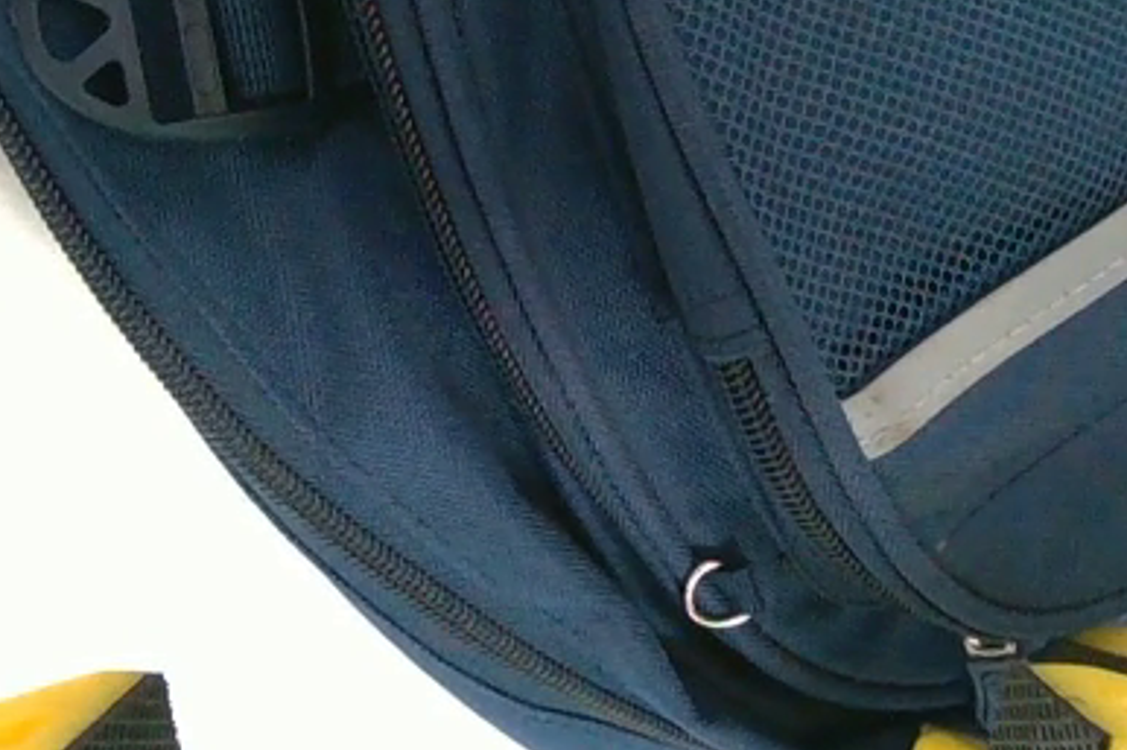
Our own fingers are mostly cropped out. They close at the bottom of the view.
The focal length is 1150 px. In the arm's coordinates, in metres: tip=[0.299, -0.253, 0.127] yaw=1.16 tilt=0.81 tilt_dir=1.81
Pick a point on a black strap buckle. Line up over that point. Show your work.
Black strap buckle: at (141, 24)
Spot straight below the gripper: (146, 518)
Offset right in the picture: about -0.014 m
Offset up in the picture: about 0.066 m
Picture right, in the arm's axes = (cos(yaw), sin(yaw)) = (cos(1.16), sin(1.16)) = (0.399, 0.917)
Picture up, in the arm's axes = (-sin(yaw), cos(yaw)) = (-0.917, 0.399)
Move = offset right * picture right + offset up * picture up = -0.014 * (0.399, 0.917) + 0.066 * (-0.917, 0.399) = (-0.066, 0.013) m
Target = tip + move = (0.299, -0.253) + (-0.066, 0.013) = (0.233, -0.240) m
Distance to move = sqrt((-0.066)^2 + 0.013^2) = 0.067 m
Lined up before the move (within 0.02 m)? 0.067 >= 0.02, so no
